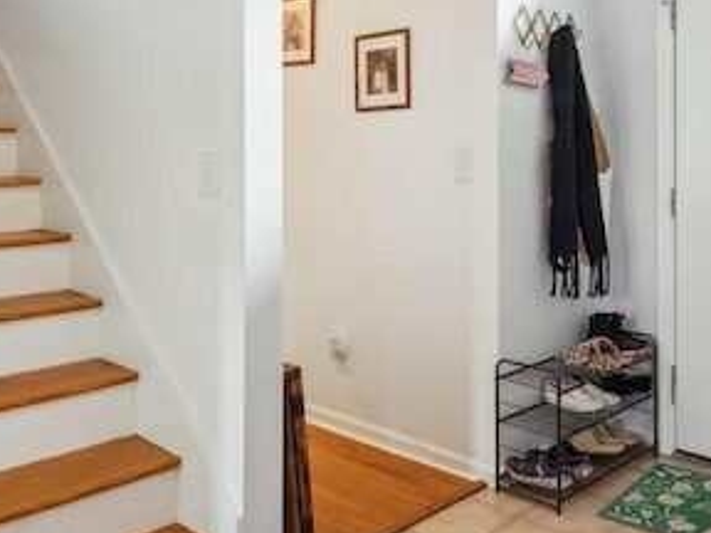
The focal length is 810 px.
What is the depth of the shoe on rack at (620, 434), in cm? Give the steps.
Edge pixels: (596, 428), (651, 442)
Real span ≈ 22.2 cm
Span in pixels = √((651 − 596)² + (442 − 428)²) = 57 px
Depth = focal length × real span / span in pixels = 810 × 22.2 / 57 = 315.5 cm
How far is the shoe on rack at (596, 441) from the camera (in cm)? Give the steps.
Edge pixels: (569, 442), (630, 442)
Real span ≈ 23.0 cm
Span in pixels = 630 − 569 = 61 px
Depth = focal length × real span / span in pixels = 810 × 23.0 / 61 = 305.4 cm
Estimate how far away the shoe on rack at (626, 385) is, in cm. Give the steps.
Edge pixels: (599, 383), (653, 383)
Real span ≈ 20.9 cm
Span in pixels = 653 − 599 = 54 px
Depth = focal length × real span / span in pixels = 810 × 20.9 / 54 = 313.5 cm
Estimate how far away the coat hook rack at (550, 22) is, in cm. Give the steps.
Edge pixels: (513, 19), (582, 32)
Real span ≈ 26.6 cm
Span in pixels = √((582 − 513)² + (32 − 19)²) = 70 px
Depth = focal length × real span / span in pixels = 810 × 26.6 / 70 = 307.8 cm
